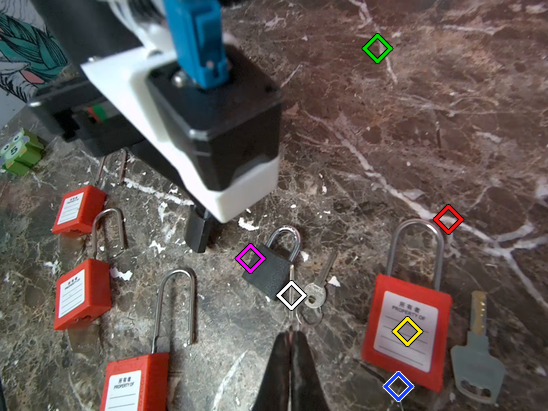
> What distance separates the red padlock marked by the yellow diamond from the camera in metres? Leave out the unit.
0.119
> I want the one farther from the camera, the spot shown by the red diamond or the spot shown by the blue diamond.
spot shown by the red diamond
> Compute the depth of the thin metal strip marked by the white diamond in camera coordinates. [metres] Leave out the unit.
0.165
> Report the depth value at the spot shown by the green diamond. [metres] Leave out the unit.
0.232
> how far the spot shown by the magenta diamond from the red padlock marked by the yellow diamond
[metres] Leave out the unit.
0.117
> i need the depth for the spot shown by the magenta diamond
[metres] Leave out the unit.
0.190
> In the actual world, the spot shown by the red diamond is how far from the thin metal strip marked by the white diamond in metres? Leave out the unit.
0.120
